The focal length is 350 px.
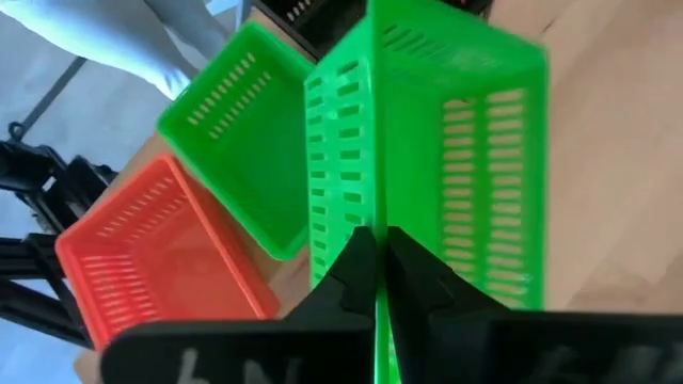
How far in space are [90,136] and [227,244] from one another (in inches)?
60.10

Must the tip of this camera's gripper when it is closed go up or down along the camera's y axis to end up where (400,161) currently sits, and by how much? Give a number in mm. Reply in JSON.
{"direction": "up", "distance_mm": 35}

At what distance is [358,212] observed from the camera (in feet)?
0.370

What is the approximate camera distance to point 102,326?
24.2 centimetres

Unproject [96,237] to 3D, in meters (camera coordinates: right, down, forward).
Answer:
(-0.199, 0.038, 0.277)

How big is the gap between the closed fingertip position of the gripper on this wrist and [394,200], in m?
0.080

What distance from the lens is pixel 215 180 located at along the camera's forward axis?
25.1cm

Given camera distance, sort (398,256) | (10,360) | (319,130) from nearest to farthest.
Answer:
(398,256), (319,130), (10,360)

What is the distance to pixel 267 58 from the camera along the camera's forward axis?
277 mm

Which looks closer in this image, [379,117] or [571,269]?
[379,117]

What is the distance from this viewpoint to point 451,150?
20.3cm

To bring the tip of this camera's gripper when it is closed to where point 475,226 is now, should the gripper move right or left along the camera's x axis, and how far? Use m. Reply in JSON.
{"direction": "right", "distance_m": 0.067}

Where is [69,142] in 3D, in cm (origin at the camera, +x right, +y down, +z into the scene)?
(-114.9, -20.7, 143.5)

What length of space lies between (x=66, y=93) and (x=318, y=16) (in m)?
1.689

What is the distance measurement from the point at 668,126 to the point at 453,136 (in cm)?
33.2

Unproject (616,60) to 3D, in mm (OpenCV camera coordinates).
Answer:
(321, -152, 394)

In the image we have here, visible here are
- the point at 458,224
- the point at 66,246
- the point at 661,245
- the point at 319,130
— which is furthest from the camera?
the point at 661,245

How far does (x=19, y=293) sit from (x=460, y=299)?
383 mm

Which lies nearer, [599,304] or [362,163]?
[362,163]

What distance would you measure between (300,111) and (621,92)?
36.7 cm

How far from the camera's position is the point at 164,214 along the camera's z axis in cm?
30.1

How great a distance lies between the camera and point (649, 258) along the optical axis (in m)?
0.343

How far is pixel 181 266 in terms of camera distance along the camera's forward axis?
0.989 feet

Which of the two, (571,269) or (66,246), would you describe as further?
(571,269)

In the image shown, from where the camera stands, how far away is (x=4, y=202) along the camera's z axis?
4.923ft

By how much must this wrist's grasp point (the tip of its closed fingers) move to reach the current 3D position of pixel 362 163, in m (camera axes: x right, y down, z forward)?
(-0.004, -0.027, 0.001)

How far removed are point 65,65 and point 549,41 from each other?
1906 mm
